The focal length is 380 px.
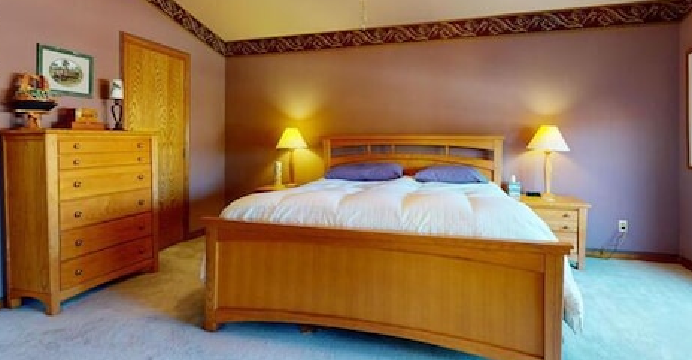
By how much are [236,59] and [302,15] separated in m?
1.32

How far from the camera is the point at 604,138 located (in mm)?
3797

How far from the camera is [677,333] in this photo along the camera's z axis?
7.73ft

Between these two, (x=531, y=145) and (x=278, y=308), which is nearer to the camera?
(x=278, y=308)

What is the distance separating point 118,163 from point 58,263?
0.83m

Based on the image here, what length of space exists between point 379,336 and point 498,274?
88cm

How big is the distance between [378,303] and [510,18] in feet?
11.0

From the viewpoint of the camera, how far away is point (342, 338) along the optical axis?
7.82 ft

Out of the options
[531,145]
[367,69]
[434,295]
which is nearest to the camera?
[434,295]

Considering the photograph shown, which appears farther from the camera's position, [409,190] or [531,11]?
[531,11]

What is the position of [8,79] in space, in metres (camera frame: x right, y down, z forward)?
(-2.47, -0.74, 2.86)

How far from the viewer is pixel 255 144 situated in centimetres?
511

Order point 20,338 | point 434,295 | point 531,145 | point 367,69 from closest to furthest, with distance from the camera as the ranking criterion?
1. point 434,295
2. point 20,338
3. point 531,145
4. point 367,69

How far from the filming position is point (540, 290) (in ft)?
6.07

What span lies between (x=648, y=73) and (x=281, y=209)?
3.82m

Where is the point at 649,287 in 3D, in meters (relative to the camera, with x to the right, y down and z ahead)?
(2.48, 0.87, 3.08)

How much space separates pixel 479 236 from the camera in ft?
6.48

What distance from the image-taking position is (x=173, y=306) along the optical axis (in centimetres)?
287

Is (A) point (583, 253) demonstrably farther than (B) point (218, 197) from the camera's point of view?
No

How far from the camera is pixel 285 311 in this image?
235cm

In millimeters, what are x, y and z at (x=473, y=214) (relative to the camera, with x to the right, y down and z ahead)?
(694, 182, 2061)

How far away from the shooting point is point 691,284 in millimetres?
3128

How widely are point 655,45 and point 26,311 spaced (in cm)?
580
